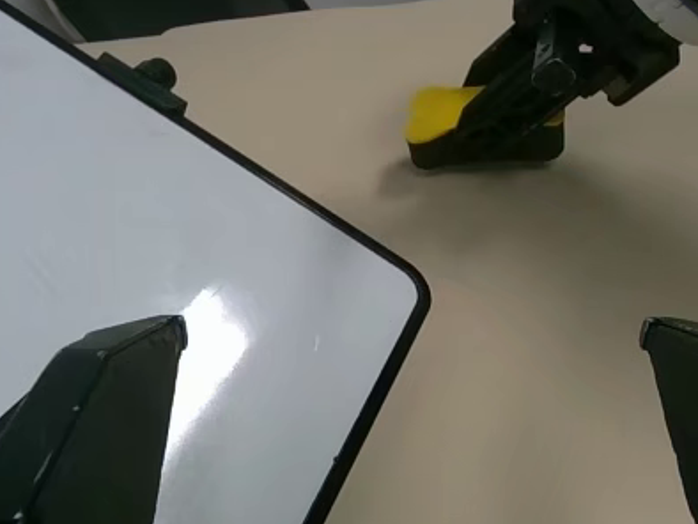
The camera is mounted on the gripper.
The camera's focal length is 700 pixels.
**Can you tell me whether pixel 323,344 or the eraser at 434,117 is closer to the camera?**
Closer: pixel 323,344

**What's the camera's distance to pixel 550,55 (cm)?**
It's roughly 26.2 centimeters from the lens.

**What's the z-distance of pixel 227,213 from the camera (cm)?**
Roughly 19.6 centimeters from the viewpoint.

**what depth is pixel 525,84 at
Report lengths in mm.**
It's 305 millimeters away.

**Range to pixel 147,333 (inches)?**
Around 3.5 inches.

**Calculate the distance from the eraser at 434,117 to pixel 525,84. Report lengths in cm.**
About 6.1 centimeters apart.

